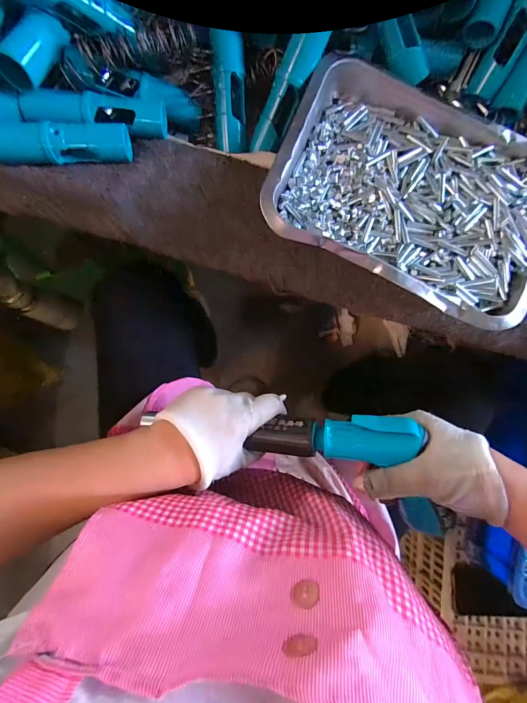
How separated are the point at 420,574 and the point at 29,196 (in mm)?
910

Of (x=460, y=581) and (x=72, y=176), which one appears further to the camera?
(x=460, y=581)

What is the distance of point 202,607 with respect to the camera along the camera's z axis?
168 millimetres

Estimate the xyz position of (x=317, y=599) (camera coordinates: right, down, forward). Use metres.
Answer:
(0.029, 0.136, 0.174)

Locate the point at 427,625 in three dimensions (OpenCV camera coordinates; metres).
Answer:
(0.100, 0.169, 0.198)

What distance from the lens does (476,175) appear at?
300 mm

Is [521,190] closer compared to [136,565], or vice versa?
[136,565]

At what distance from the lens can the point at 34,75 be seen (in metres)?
0.253

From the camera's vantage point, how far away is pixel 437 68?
1.109 ft

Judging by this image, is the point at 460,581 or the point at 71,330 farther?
the point at 71,330

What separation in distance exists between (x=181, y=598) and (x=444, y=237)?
338 mm

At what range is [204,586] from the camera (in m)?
0.178

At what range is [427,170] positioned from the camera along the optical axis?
0.299m

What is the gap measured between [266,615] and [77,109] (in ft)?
1.313

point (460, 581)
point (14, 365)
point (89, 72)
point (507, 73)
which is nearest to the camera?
point (89, 72)

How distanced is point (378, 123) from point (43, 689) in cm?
44.4

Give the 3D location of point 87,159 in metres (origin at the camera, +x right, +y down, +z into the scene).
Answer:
(-0.159, -0.172, 0.283)

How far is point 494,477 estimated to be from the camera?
217 millimetres

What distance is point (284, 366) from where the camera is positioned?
2.919 ft

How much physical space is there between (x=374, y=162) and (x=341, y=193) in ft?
0.139

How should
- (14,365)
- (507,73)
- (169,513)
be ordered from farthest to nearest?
(14,365), (507,73), (169,513)

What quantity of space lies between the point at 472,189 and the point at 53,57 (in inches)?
14.85

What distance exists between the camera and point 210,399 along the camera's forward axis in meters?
0.271
